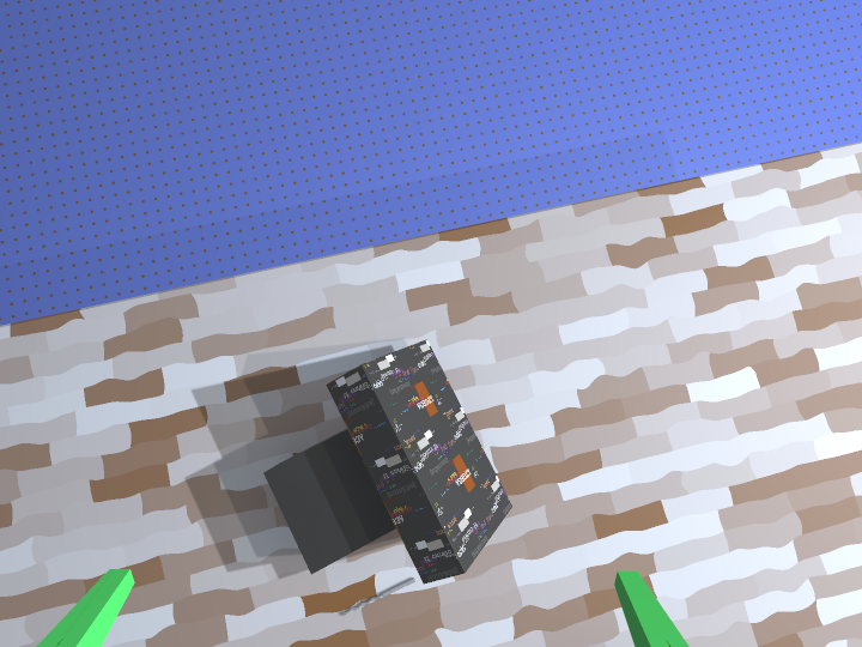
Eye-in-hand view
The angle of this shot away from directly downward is 8°.
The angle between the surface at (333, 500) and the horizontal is 0°.
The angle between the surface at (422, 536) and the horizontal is 35°.
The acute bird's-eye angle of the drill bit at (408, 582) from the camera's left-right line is 24°.
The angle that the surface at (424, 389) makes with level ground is 55°.
